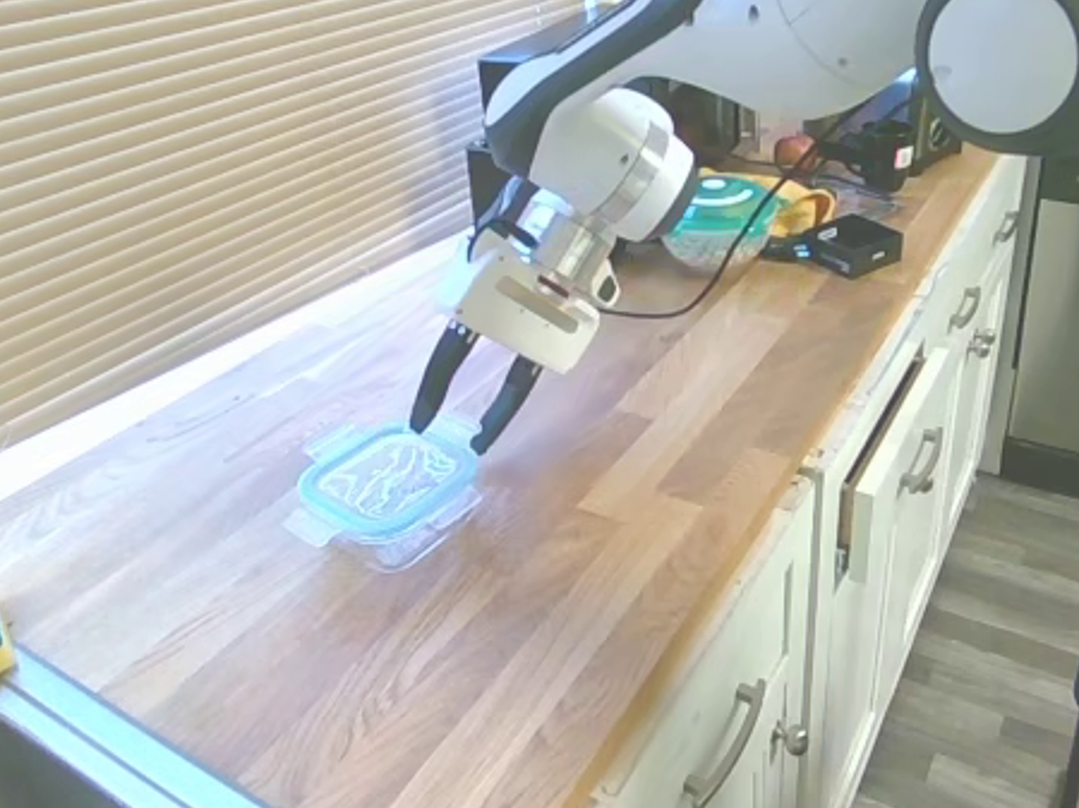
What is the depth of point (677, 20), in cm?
59.5
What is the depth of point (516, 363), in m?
0.895
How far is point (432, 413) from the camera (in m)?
0.808
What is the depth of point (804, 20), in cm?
54.9
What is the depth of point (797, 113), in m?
0.602
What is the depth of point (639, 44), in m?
0.617
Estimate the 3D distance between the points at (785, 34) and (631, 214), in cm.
23.1
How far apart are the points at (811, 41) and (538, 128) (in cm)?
23.4
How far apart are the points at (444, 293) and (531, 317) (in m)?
0.097
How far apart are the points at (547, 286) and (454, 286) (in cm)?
9.3
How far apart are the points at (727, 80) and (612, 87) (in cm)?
9.3
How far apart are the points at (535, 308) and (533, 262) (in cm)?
4.8
